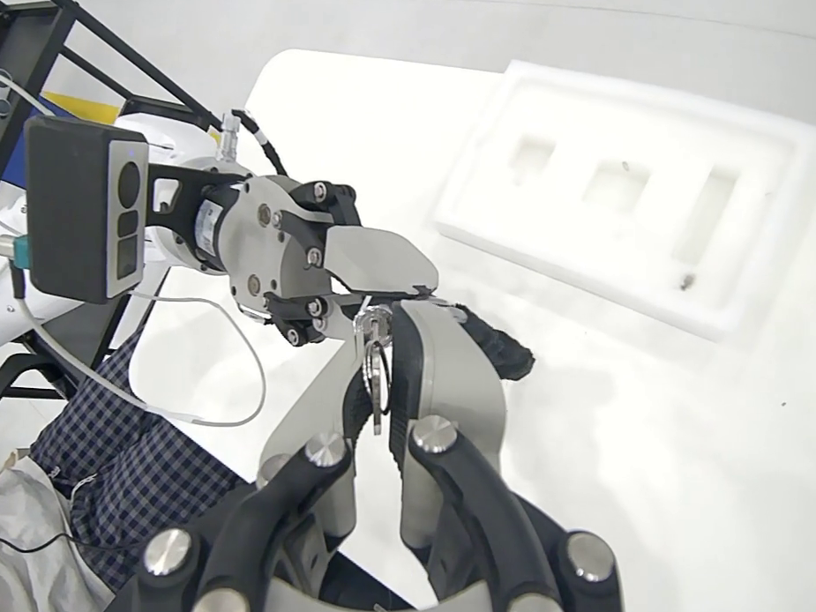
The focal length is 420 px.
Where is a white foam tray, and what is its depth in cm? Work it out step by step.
Position in the image: (652, 199)
Edges: (479, 121), (777, 239)
Size in the image = √((777 - 479)² + (239 - 121)²) = 321 px
Real size ≈ 31.4 cm
Distance = focal length · real size / size in the image = 420 · 31.4 / 321 = 41.1 cm
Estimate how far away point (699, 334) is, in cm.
38.0
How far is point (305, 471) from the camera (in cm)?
8.1
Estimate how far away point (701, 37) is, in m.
0.99
